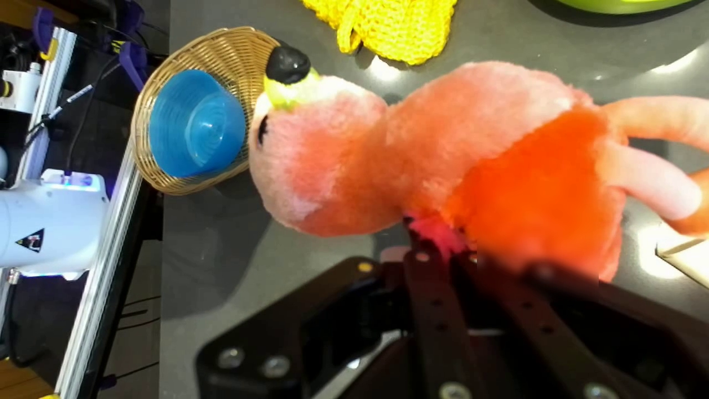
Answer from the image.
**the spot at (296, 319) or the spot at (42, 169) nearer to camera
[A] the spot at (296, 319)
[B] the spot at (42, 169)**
[A] the spot at (296, 319)

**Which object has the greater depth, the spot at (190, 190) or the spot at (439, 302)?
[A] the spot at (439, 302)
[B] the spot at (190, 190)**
[B] the spot at (190, 190)

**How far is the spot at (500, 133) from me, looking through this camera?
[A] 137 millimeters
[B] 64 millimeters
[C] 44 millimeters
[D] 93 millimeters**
[A] 137 millimeters

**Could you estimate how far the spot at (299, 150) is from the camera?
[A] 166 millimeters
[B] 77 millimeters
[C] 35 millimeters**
[A] 166 millimeters

